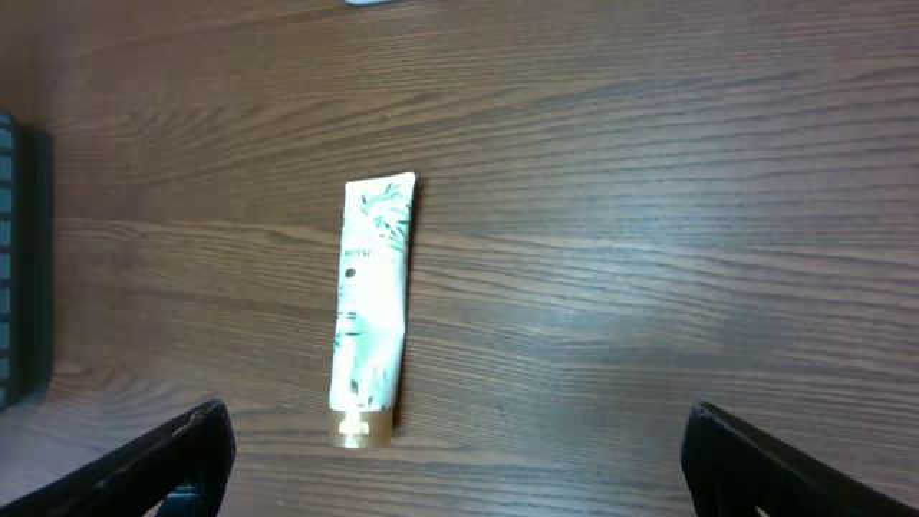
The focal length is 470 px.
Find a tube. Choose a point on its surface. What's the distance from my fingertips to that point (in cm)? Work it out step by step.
Where the fingertips would meet: at (454, 427), depth ≈ 9.5 cm
Tube: at (378, 198), depth ≈ 37.7 cm
Forward = object depth − fingertip depth = 37.7 − 9.5 = 28.2 cm
Right of the fingertips ≈ -6.2 cm
Down from the fingertips ≈ -8.1 cm
Straight-line distance = √(forward² + right² + down²) = √(28.2² + (-6.2)² + (-8.1)²) = 30.0 cm
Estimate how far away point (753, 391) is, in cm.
29.9
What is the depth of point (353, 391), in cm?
34.7
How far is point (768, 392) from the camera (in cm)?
29.6
